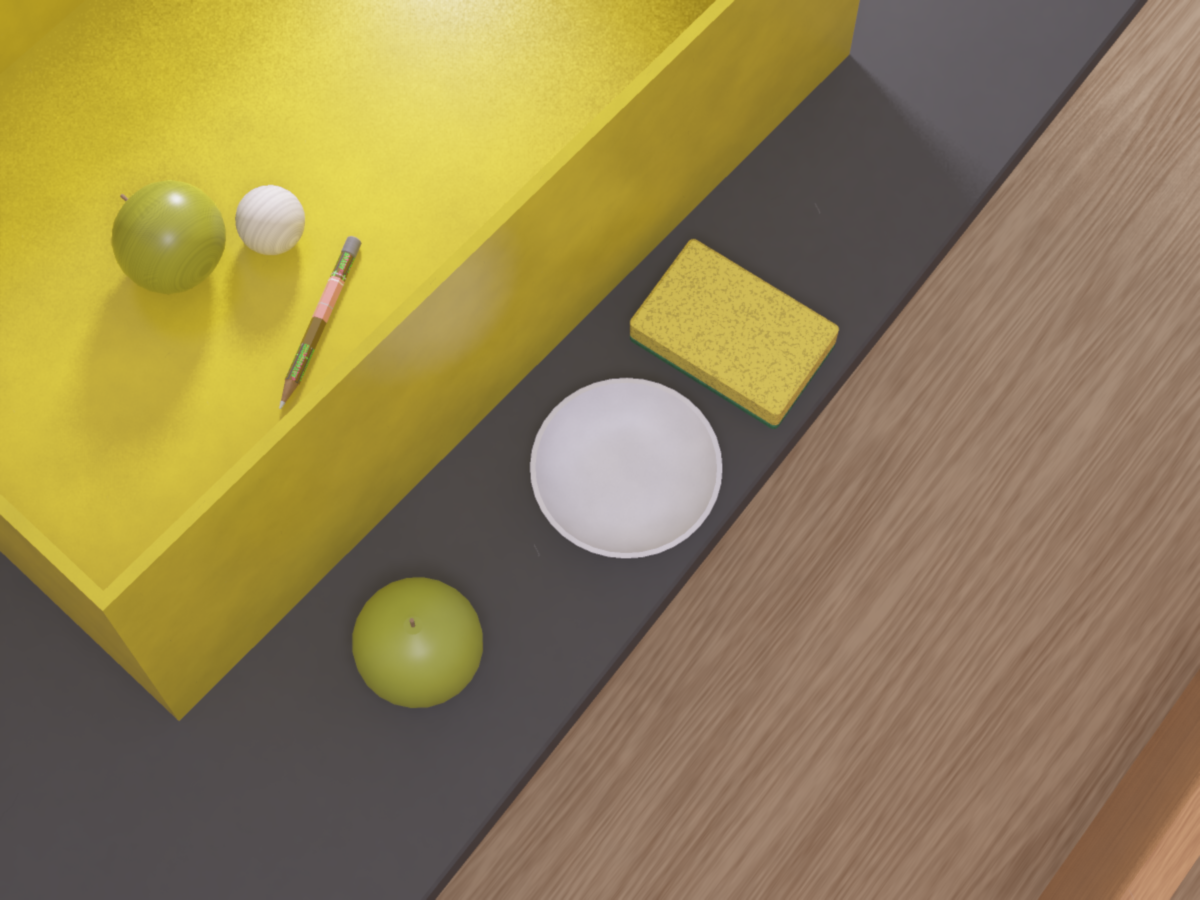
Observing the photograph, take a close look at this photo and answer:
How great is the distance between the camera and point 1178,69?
2375 mm

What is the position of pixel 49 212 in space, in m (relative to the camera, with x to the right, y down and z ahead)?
(-0.346, -0.149, 1.474)

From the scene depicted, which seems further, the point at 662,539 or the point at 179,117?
the point at 179,117

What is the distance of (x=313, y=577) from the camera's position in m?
1.377

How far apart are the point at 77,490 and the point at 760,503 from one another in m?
0.929

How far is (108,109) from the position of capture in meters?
1.500

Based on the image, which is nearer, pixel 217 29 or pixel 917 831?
pixel 217 29

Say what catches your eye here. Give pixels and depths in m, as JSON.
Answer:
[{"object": "pencil", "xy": [320, 317], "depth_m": 1.438}, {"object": "sponge", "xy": [733, 333], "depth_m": 1.417}]

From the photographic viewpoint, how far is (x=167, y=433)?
1.421 meters

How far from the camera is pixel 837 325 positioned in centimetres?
144.8

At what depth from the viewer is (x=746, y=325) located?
141.9 cm

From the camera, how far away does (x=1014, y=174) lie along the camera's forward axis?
7.656ft

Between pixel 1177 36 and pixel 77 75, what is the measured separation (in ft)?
4.231

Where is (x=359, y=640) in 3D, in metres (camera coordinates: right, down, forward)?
(-0.136, 0.107, 1.321)

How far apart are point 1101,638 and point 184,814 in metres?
1.081

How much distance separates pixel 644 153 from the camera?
4.366ft

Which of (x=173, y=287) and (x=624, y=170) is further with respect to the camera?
(x=173, y=287)

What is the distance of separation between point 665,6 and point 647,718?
81.2cm
